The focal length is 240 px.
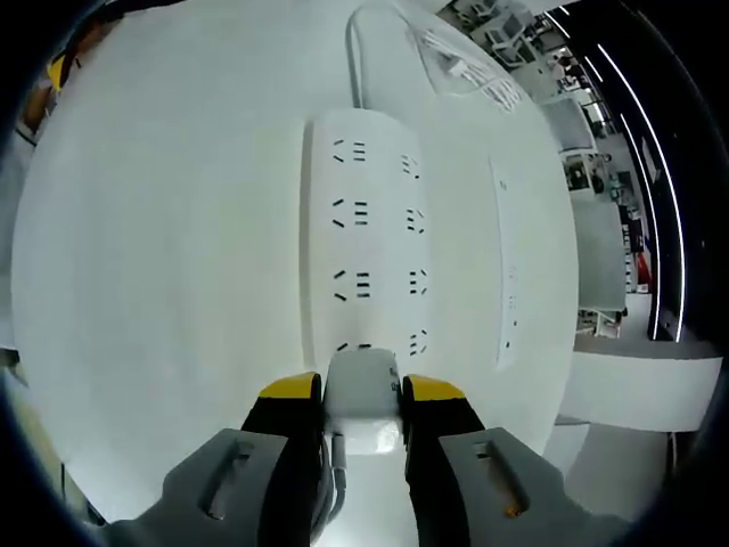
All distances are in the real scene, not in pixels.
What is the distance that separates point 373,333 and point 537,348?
40.8cm

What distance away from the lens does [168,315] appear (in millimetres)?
118

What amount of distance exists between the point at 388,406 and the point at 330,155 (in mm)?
149

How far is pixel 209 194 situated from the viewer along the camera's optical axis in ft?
0.437

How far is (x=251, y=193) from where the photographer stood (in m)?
0.148

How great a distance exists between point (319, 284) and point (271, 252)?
0.136 ft

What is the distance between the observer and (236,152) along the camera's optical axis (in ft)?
0.463

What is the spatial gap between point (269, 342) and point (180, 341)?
6.5cm

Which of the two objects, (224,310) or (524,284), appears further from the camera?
(524,284)

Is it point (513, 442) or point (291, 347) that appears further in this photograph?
point (291, 347)

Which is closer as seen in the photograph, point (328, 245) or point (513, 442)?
point (513, 442)

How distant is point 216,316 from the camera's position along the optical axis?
0.136 metres

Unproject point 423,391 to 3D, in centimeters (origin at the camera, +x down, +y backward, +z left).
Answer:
(4.8, -8.6, -2.4)

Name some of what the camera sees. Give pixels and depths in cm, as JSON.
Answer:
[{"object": "flat white panel", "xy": [506, 268], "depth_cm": 28.6}, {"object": "white power strip", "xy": [367, 228], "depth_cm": 14.9}, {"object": "white desk", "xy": [160, 251], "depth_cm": 11.6}, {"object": "white charger", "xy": [363, 399], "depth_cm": 8.7}]

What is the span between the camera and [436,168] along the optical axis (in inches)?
8.84

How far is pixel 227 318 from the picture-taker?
139 mm

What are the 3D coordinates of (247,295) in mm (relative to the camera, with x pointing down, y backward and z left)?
(16, -147, 76)

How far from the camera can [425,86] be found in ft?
0.766
